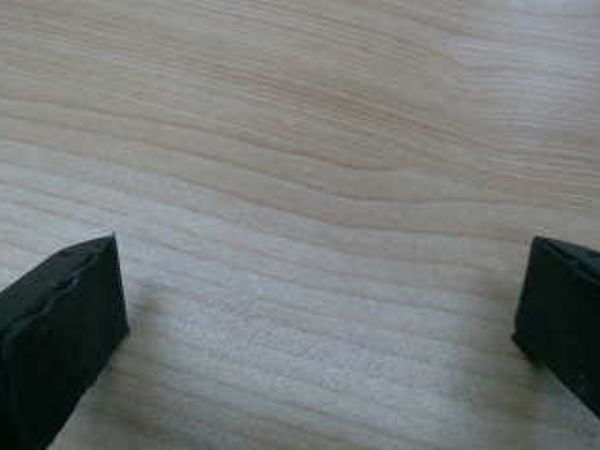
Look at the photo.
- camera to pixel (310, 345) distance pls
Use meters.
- 0.094 meters, roughly.
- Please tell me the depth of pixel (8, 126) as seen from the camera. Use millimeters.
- About 121 millimeters.
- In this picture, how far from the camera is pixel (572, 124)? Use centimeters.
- 12.8 centimeters from the camera.
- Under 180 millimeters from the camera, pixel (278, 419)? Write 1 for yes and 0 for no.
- 1
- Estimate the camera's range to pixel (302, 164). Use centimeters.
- It's 11.8 centimeters away.
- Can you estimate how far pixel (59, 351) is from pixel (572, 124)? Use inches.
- It comes to 5.8 inches.
